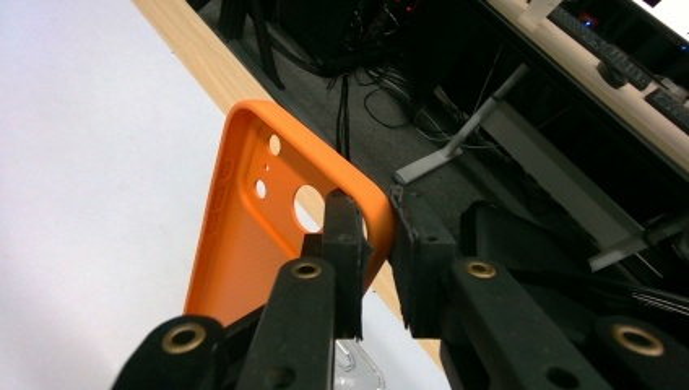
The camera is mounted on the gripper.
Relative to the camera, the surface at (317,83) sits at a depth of 1675 mm.
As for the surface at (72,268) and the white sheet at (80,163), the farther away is the white sheet at (80,163).
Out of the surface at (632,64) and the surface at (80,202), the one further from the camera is the surface at (632,64).
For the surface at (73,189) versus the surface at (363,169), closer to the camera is the surface at (73,189).
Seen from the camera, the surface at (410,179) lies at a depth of 1505 mm.
